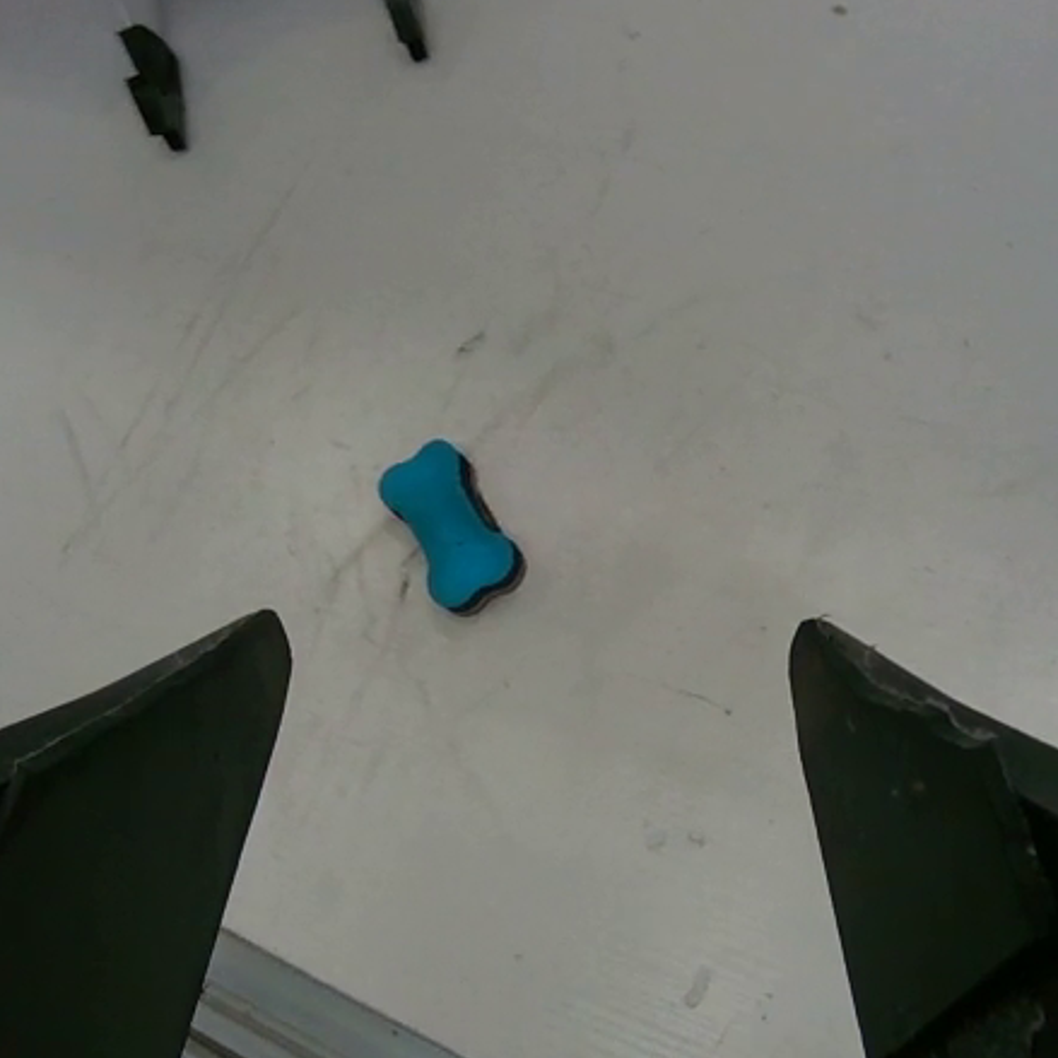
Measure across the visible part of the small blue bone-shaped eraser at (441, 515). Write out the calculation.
Real size ≈ 7.1 cm
Edges: (409, 458), (490, 599)
Size in the image = √((490 − 409)² + (599 − 458)²) = 163 px
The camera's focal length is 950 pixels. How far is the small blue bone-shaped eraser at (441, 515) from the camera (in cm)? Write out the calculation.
Distance = focal length × real size / size in the image = 950 × 7.1 / 163 = 41.4 cm
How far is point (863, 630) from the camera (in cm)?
35.7
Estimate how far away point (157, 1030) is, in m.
0.104
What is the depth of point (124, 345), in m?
0.492
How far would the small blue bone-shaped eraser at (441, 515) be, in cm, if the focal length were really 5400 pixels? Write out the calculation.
Distance = focal length × real size / size in the image = 5400 × 7.1 / 163 = 235.2 cm
